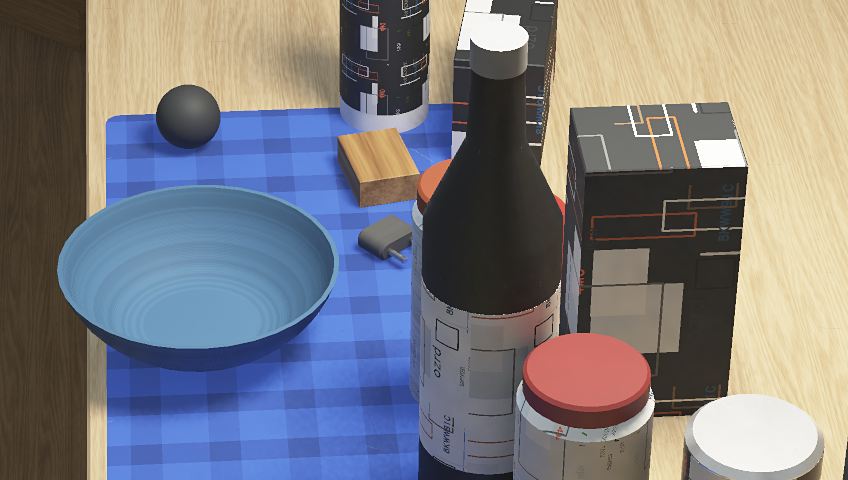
What's the camera depth reading for the block at column 377, row 167?
[A] 0.51 meters
[B] 1.00 meters
[C] 3.85 meters
[D] 1.96 meters
=> [D]
How far does the spot at pixel column 377, row 479 lie from the point of view of this shot?
[A] 0.90 meters
[B] 1.73 meters
=> [B]
Where along the depth axis is the bowl at column 198, row 275, counting from the camera?
[A] 3.82 meters
[B] 1.88 meters
[C] 0.93 meters
=> [B]
distance from camera to the box at column 657, row 240?
[A] 0.84 meters
[B] 3.48 meters
[C] 1.71 meters
[D] 0.41 meters
=> [C]
Depth reading at the spot at pixel column 627, row 445?
[A] 1.60 meters
[B] 1.12 meters
=> [A]
